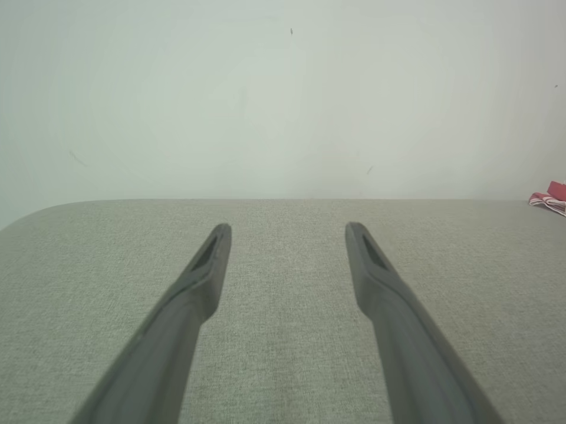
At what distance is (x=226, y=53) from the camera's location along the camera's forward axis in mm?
506

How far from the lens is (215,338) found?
21.3 cm

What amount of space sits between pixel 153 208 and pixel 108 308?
19.4 centimetres

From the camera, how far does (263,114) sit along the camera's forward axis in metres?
0.56

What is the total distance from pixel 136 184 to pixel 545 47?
0.87 meters

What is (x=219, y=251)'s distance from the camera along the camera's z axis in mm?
90

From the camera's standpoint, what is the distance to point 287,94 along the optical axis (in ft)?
1.79

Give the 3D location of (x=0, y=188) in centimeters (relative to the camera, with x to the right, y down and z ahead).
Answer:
(-56.4, -4.9, 55.1)

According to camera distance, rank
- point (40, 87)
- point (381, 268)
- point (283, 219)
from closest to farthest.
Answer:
point (381, 268) → point (283, 219) → point (40, 87)

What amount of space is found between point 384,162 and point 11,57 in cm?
71.5

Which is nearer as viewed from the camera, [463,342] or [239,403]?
[239,403]

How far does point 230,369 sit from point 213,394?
0.02m

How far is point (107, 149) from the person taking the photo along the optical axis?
54.8 centimetres

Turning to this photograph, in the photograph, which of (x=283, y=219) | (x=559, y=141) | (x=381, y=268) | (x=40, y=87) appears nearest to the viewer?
(x=381, y=268)

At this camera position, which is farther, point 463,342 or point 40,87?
point 40,87

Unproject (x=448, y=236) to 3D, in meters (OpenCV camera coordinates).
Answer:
(0.211, 0.031, 0.357)

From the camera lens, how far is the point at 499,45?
0.54 meters

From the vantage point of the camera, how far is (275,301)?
9.70 inches

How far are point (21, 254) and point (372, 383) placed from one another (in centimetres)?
37.9

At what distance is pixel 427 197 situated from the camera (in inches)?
26.38

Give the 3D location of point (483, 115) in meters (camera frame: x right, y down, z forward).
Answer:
(0.426, -0.206, 0.601)

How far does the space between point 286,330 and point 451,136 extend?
23.32 inches

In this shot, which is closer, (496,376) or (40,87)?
(496,376)
